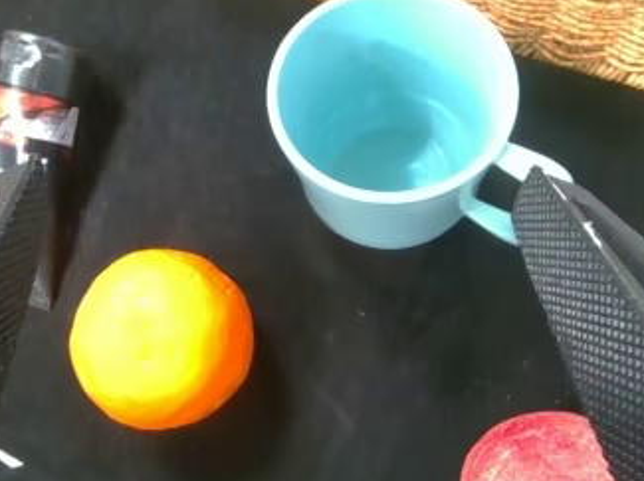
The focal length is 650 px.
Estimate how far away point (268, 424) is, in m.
0.28
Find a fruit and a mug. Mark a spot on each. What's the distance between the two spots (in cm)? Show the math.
Fruit: pixel (161, 331), depth ~ 23.4 cm
Mug: pixel (393, 82), depth ~ 26.8 cm
Gap across the image ~ 13.5 cm
Depth gap = 26.8 - 23.4 = 3.4 cm
Total distance = sqrt(gap across the image**2 + depth gap**2) = sqrt(13.5**2 + 3.4**2) = 13.9 cm
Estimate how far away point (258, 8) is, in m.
0.34
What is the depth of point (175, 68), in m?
0.34
